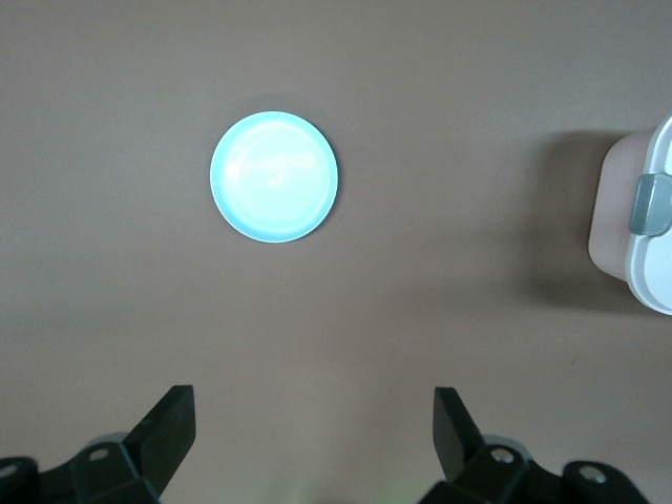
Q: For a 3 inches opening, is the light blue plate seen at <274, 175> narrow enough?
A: no
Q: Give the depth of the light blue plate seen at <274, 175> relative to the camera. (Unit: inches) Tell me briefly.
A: The camera is 23.3 inches from the light blue plate seen at <274, 175>.
